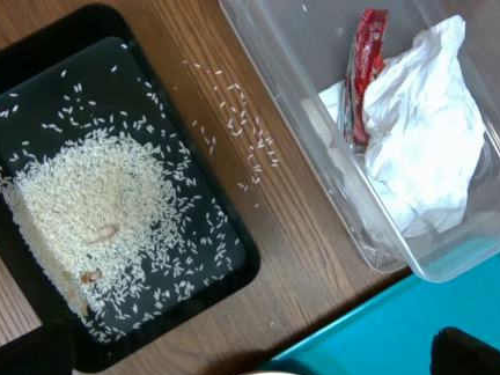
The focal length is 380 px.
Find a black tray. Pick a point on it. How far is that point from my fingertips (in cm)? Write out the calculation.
Where the fingertips would meet: pixel (251, 343), depth: about 9.5 cm
Black tray: pixel (15, 71), depth: about 33.1 cm
Forward = object depth - fingertip depth = 33.1 - 9.5 = 23.6 cm
Right of the fingertips: about -21.3 cm
Down from the fingertips: about -15.8 cm
Straight-line distance = sqrt(forward^2 + right^2 + down^2) = sqrt(23.6^2 + (-21.3)^2 + (-15.8)^2) = 35.5 cm
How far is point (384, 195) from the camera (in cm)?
35.0
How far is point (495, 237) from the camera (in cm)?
27.9
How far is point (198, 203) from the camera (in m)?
0.35
